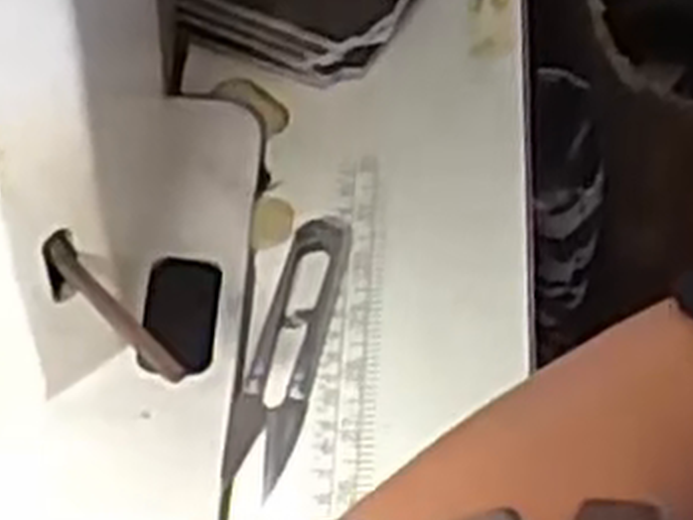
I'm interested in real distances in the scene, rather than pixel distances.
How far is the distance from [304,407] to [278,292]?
0.06 m

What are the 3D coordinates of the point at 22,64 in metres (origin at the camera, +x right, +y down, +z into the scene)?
(-0.090, -0.054, 0.406)

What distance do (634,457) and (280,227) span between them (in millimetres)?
231

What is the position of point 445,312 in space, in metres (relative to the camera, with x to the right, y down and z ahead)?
(0.038, 0.020, 0.537)

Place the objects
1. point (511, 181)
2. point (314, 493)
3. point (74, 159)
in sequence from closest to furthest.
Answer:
point (74, 159) < point (314, 493) < point (511, 181)

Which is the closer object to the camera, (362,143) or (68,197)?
(68,197)

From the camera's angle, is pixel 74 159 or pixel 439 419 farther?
pixel 439 419

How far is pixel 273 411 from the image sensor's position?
0.53 metres

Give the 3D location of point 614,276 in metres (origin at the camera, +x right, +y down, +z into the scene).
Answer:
(0.171, 0.011, 0.898)

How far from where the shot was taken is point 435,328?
53.4 cm

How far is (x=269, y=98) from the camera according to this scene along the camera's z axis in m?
0.62

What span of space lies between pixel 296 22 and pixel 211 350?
148mm

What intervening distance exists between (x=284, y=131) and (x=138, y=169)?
64 mm

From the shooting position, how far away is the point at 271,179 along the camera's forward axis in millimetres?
595

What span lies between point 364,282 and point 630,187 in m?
0.40

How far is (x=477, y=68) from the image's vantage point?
61.5 centimetres

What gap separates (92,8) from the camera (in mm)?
619

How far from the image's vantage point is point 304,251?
56.8 cm

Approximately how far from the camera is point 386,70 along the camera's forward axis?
61.8 centimetres

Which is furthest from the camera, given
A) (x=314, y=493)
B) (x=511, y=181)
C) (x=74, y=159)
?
(x=511, y=181)

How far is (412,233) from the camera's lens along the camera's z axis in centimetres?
56.2

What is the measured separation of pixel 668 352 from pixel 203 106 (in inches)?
10.58
